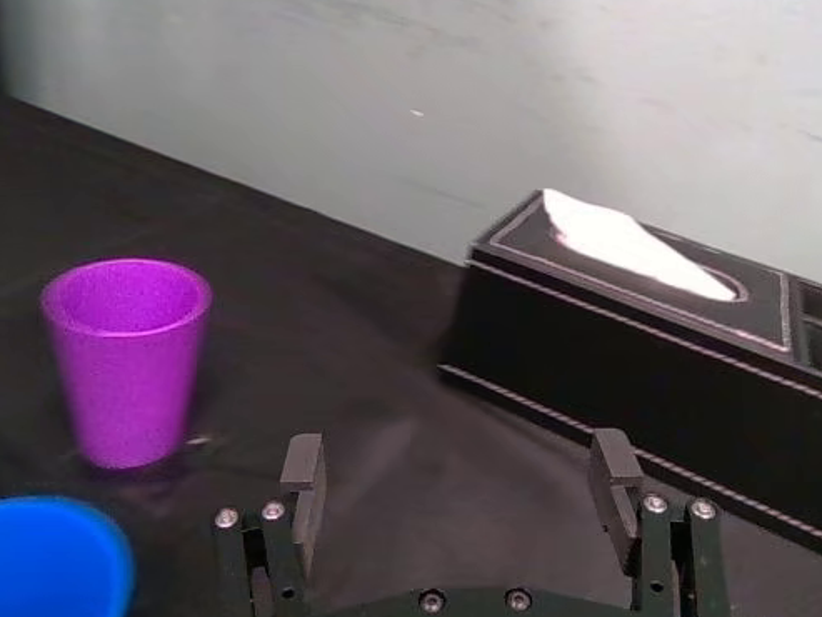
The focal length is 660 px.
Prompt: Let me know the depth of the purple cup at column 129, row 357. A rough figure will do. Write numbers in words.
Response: Twenty-six centimetres.

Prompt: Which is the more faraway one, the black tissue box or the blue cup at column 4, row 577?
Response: The black tissue box.

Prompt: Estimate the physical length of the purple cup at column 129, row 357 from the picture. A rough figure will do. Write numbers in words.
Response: Ten centimetres.

